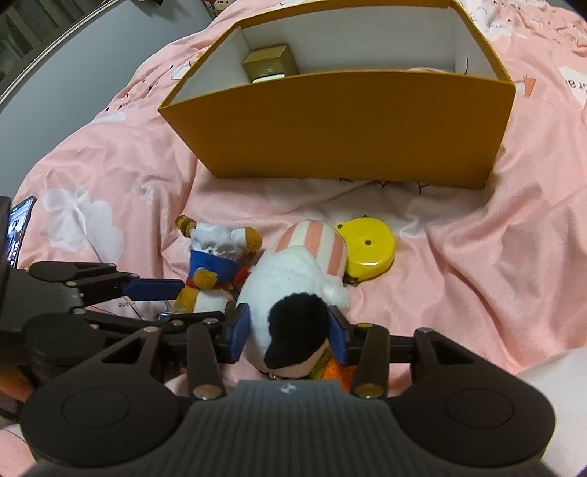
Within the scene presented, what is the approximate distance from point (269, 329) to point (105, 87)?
1.58 metres

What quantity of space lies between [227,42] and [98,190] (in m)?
0.25

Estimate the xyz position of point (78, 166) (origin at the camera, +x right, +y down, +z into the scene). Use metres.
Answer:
(-0.300, -0.115, 0.290)

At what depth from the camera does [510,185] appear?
0.15 meters

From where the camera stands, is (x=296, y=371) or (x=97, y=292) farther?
(x=97, y=292)

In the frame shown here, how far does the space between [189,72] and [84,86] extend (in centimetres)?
128.6

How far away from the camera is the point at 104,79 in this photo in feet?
3.24

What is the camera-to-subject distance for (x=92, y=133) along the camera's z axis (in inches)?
12.47

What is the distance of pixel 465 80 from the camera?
120mm

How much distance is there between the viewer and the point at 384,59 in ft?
0.98

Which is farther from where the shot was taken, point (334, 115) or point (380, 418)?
point (334, 115)

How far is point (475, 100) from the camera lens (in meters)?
0.13

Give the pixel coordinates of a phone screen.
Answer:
(17, 227)

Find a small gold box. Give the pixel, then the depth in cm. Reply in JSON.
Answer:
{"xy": [270, 62], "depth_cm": 31.0}

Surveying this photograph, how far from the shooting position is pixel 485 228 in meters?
0.17

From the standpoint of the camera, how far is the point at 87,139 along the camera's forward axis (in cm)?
31.0

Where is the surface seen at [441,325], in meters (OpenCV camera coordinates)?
(0.103, 0.053, 0.160)

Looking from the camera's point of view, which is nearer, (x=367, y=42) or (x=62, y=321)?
(x=62, y=321)

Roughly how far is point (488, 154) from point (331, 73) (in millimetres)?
135

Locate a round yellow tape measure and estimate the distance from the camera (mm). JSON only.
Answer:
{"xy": [367, 247], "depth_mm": 221}
